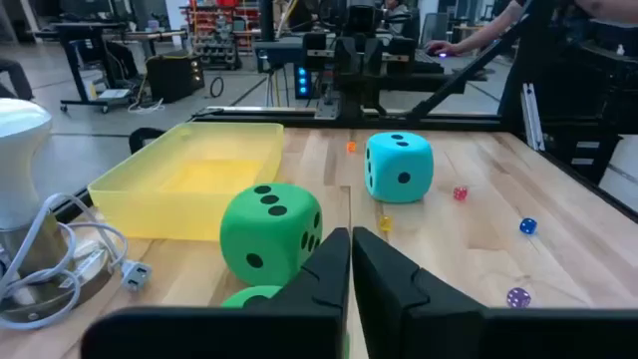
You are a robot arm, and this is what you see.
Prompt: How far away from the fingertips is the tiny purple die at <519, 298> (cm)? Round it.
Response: Approx. 26 cm.

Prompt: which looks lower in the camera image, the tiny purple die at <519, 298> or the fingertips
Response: The tiny purple die at <519, 298>.

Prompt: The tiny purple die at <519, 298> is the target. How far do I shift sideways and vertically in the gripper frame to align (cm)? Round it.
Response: Right: 17 cm; down: 14 cm.

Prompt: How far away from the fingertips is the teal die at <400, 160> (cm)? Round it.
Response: Approx. 32 cm.

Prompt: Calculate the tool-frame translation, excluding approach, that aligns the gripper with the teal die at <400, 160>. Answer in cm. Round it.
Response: Right: 9 cm; down: 6 cm.

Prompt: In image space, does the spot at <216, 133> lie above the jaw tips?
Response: Yes.

